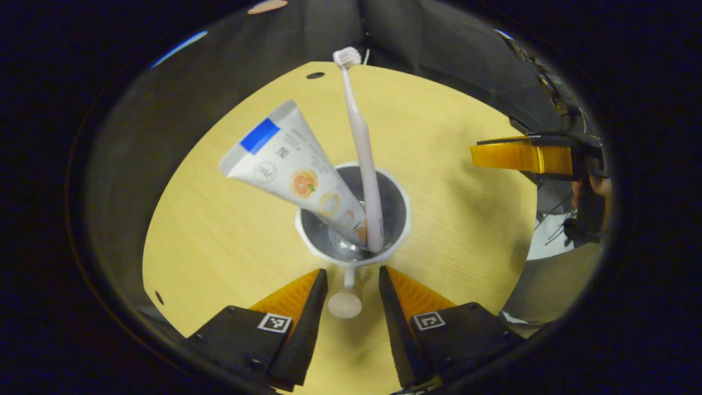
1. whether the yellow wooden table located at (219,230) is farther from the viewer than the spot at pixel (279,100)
No
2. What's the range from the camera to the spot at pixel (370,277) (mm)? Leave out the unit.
253
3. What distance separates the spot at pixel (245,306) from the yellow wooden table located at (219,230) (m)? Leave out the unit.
0.197
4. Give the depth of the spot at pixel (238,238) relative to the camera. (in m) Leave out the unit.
0.299
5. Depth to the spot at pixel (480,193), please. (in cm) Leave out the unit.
29.3
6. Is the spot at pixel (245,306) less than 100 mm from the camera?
No
